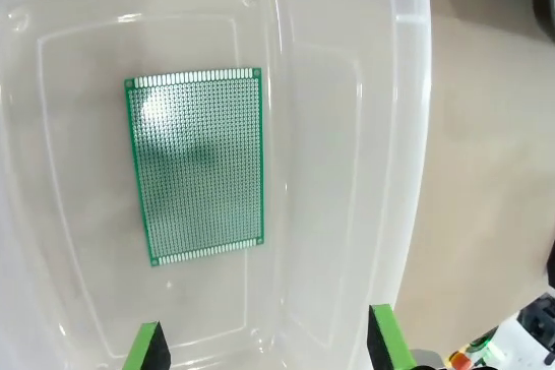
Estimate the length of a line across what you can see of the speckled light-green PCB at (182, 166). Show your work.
Real size ≈ 8.3 cm
Edge pixels: (135, 172), (263, 158)
Size in the image = √((263 − 135)² + (172 − 158)²) = 129 px
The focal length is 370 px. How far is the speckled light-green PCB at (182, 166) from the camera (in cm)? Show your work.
Depth = focal length × real size / size in the image = 370 × 8.3 / 129 = 23.8 cm
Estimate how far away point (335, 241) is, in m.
0.217
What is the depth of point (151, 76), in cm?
19.6
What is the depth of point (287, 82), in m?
0.221
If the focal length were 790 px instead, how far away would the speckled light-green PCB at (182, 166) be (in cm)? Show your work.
Depth = focal length × real size / size in the image = 790 × 8.3 / 129 = 50.8 cm
